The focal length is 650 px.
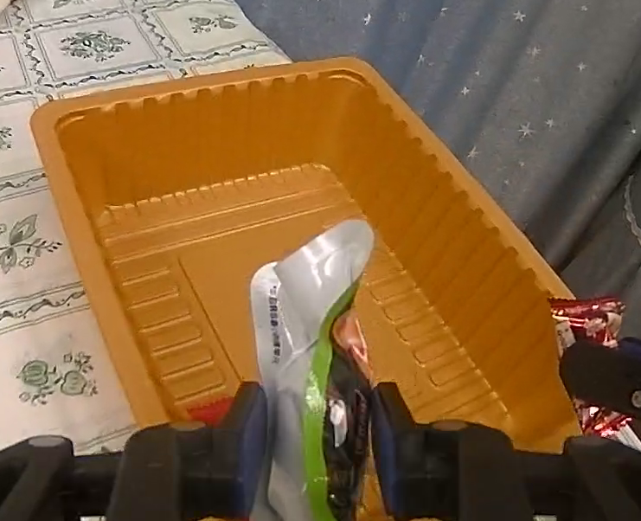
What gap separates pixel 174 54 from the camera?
0.463 m

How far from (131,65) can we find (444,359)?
30.2 cm

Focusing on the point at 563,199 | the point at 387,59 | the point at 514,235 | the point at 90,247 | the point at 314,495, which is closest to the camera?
the point at 314,495

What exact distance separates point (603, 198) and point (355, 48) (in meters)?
0.673

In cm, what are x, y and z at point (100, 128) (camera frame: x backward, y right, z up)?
(-32.8, -11.8, 7.0)

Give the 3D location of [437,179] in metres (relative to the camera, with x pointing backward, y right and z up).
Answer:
(-0.358, 0.066, 0.045)

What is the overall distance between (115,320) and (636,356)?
189 mm

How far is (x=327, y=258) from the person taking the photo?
14.5 cm

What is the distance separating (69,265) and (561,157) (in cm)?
105.4

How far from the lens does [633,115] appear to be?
1.133 metres

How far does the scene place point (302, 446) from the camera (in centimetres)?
12.8

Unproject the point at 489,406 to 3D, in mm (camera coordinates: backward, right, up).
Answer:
(-335, 91, -79)

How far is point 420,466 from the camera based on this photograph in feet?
0.329

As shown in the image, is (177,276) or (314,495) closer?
(314,495)

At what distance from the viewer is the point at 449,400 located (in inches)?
13.13

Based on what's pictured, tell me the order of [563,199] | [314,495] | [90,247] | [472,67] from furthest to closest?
[563,199] → [472,67] → [90,247] → [314,495]

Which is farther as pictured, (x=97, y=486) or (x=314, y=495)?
(x=314, y=495)

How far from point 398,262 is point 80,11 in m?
0.333

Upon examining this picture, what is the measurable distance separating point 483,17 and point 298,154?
2.475ft

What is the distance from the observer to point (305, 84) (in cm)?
38.7

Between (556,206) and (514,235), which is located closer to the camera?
(514,235)

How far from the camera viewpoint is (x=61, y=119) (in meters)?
0.311

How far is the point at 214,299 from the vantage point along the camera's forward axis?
1.114ft
